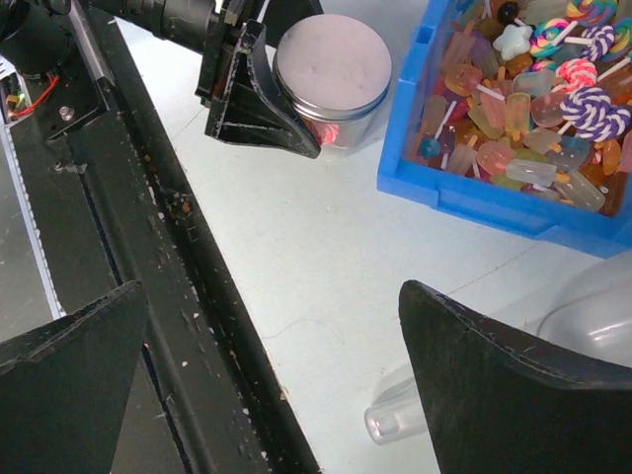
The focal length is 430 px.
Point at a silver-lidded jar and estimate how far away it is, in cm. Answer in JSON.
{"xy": [332, 68], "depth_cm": 28.9}
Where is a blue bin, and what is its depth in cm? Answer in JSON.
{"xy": [517, 212], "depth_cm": 26.3}
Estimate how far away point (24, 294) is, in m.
0.386
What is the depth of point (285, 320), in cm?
33.0
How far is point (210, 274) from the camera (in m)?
0.361
